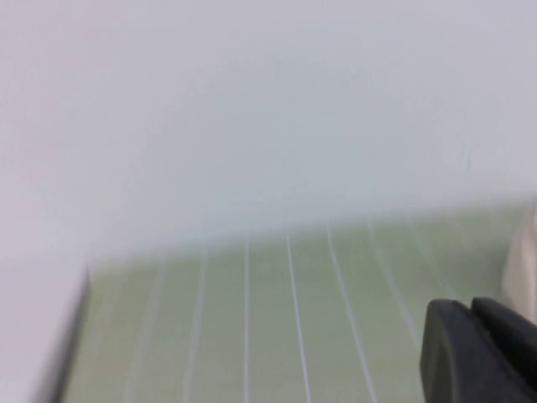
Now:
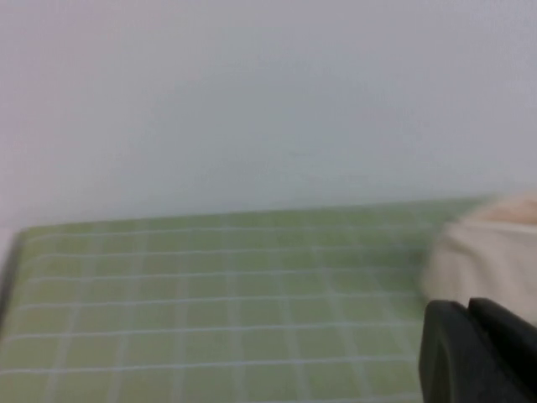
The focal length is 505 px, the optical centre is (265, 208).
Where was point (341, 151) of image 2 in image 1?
[408, 161]
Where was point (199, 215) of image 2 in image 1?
[265, 237]
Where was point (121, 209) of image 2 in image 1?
[188, 236]
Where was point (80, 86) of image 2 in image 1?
[146, 116]
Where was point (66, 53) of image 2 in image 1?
[132, 85]
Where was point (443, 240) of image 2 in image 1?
[531, 234]
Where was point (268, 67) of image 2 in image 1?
[325, 81]
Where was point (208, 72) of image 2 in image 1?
[266, 92]
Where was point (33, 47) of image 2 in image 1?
[101, 82]
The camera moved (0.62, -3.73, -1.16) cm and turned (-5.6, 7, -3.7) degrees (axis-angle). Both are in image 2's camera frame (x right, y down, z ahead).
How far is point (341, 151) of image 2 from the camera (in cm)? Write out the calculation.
In image 1: (408, 161)
Lens distortion: small
Without the rotation = (408, 161) rotated by (5.6, -7, 3.7) degrees = (349, 120)
Parallax in y = 120 - 151 = -31 px
Pixels from centre = 120 - 208 = -88 px
Depth = (focal length * move down - pixels from centre * move ahead) / parallax = (505 * (-3.73) - (-88) * (-1.16)) / (-31) = (-1883.65 - 102.08) / (-31) = -1985.73 / (-31) = 64.1 cm
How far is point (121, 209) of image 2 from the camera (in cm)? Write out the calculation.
In image 1: (188, 236)
Lens distortion: small
Without the rotation = (188, 236) rotated by (5.6, -7, 3.7) degrees = (123, 179)
Parallax in y = 179 - 209 = -30 px
Pixels from centre = 179 - 208 = -29 px
Depth = (focal length * move down - pixels from centre * move ahead) / parallax = (505 * (-3.73) - (-29) * (-1.16)) / (-30) = (-1883.65 - 33.64) / (-30) = -1917.29 / (-30) = 63.9 cm
